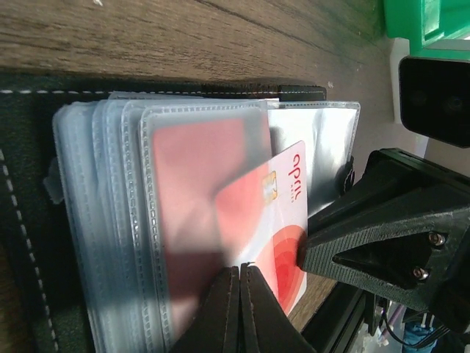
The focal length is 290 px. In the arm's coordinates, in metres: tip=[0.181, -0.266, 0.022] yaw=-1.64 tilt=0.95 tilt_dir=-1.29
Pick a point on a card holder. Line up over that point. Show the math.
Card holder: at (37, 239)
Where the gripper would land: (232, 281)
Error right in the picture ≈ -0.052 m
Error up in the picture ≈ 0.028 m
Picture right, in the arm's axes = (cos(yaw), sin(yaw)) = (cos(-1.64), sin(-1.64)) = (-0.069, -0.998)
Picture up, in the arm's axes = (-sin(yaw), cos(yaw)) = (0.998, -0.069)
Move = error right × picture right + error up × picture up = -0.052 × (-0.069, -0.998) + 0.028 × (0.998, -0.069) = (0.032, 0.050) m
New position = tip + move = (0.181, -0.266) + (0.032, 0.050) = (0.213, -0.216) m
Length of the move = √(0.032² + 0.050²) = 0.059 m
Already lined up (within 0.02 m)? 0.059 ≥ 0.02, so no
